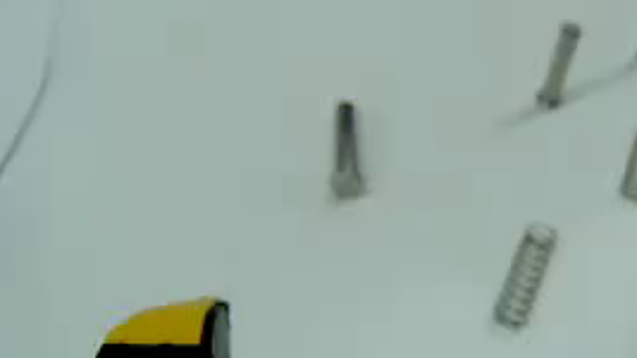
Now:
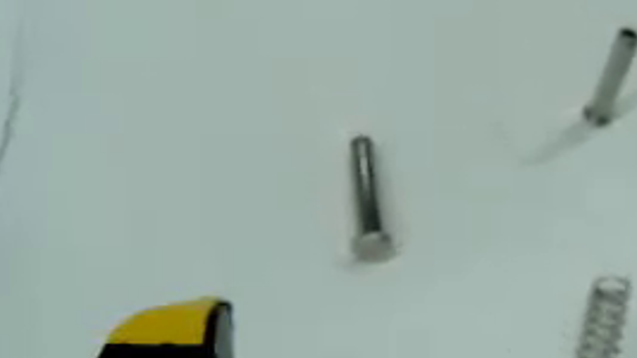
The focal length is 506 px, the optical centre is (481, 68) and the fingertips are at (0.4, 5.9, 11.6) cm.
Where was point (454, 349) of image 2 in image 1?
[403, 274]
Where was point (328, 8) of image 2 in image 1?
[327, 1]
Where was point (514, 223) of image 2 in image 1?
[465, 179]
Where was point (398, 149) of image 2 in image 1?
[377, 115]
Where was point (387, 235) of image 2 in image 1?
[361, 177]
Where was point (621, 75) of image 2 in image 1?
[566, 63]
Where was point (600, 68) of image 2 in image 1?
[549, 58]
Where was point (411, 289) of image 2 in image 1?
[374, 227]
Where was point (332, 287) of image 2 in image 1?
[311, 218]
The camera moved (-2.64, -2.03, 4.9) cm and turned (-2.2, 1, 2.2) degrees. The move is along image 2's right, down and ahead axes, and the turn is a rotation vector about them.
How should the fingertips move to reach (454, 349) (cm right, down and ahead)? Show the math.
In image 1: (403, 274)
Lens distortion: too large to triangulate
Depth ≈ 17.0 cm
Right of the camera ≈ -1.0 cm
Down from the camera ≈ 10.6 cm
Offset = (right, down, depth) - fingertips = (-1.0, 10.6, 17.0) - (0.4, 5.9, 11.6) = (-1.4, 4.7, 5.4) cm
Between the fingers? no
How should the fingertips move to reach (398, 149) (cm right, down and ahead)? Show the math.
In image 1: (377, 115)
Lens distortion: small
Without the rotation = (377, 115) rotated by (2.2, -1, -2.2) degrees = (370, 100)
Parallax in y = 100 - 149 = -49 px
Pixels from centre = 100 - 68 = 32 px
Depth = (focal length · move down - pixels from centre · move ahead) / parallax = (506 · (-2.03) - 32 · 4.9) / (-49) = (-1027.18 - 156.8) / (-49) = -1183.98 / (-49) = 24.2 cm
Right of the camera = (x - centre x) · depth / focal length = (398 - 481) · 24.2 / 506 = -4.0 cm
Down from the camera = (y - centre y) · depth / focal length = (149 - 68) · 24.2 / 506 = 3.9 cm
Offset = (right, down, depth) - fingertips = (-4.0, 3.9, 24.2) - (0.4, 5.9, 11.6) = (-4.4, -2.0, 12.6) cm
Between the fingers? no
